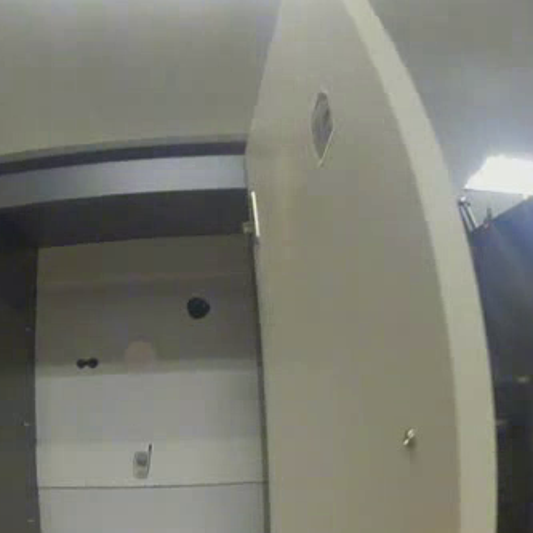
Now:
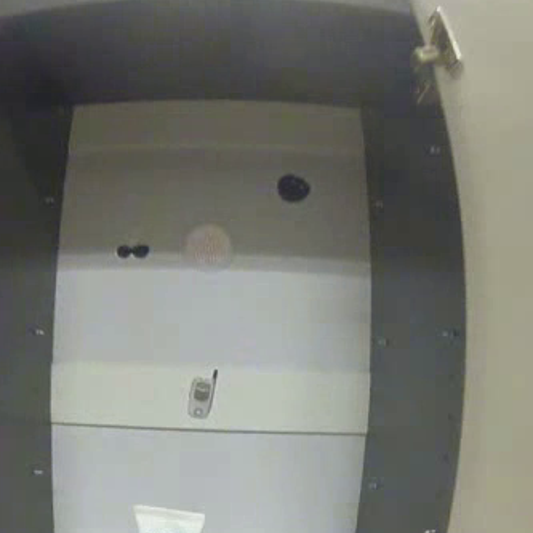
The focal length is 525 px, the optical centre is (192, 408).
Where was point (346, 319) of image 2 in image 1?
[242, 400]
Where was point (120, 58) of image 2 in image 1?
[67, 224]
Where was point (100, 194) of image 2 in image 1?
[61, 318]
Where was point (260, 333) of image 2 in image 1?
[180, 416]
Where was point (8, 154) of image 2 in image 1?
out of view
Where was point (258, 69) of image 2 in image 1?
[164, 223]
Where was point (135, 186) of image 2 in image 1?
[86, 312]
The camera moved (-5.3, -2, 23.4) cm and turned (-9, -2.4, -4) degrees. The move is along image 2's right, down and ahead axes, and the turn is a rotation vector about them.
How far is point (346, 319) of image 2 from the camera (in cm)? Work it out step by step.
Same point in image 1: (242, 400)
Lens distortion: too large to triangulate
Estimated depth ≈ 54.2 cm
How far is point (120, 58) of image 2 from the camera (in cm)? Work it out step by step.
Same point in image 1: (67, 224)
Lens distortion: too large to triangulate
Estimated depth ≈ 40.0 cm
